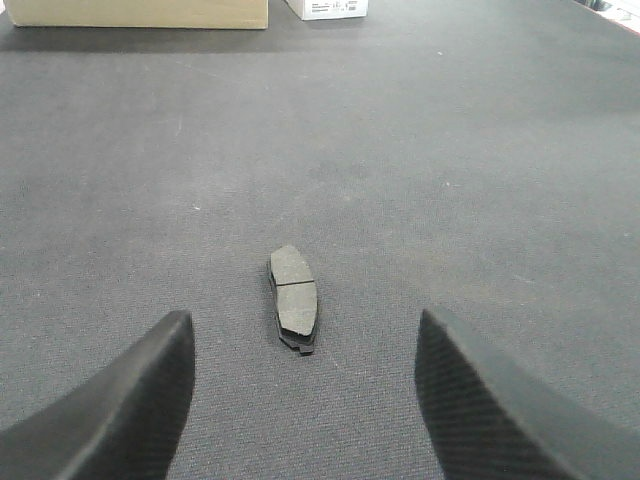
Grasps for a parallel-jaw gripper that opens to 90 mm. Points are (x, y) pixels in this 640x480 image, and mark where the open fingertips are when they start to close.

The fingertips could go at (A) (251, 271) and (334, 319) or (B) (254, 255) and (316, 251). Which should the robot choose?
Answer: A

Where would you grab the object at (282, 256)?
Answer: [[259, 298], [327, 292]]

